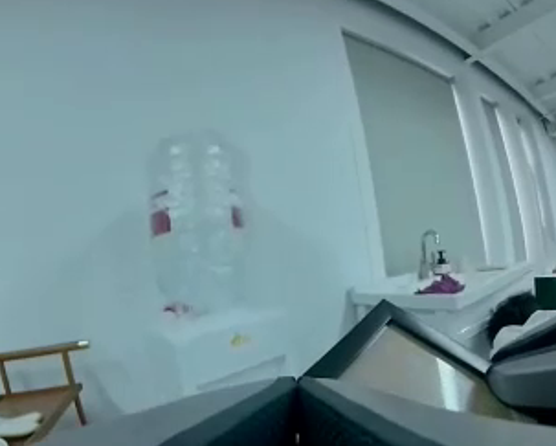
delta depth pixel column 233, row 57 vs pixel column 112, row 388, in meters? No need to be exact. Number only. 0.4
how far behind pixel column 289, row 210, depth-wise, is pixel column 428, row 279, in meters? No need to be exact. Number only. 0.2
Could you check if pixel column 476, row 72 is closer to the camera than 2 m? No
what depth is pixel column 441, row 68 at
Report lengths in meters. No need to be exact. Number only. 2.1
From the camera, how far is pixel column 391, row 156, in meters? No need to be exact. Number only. 1.6
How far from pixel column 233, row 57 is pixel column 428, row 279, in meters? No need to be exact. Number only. 1.5
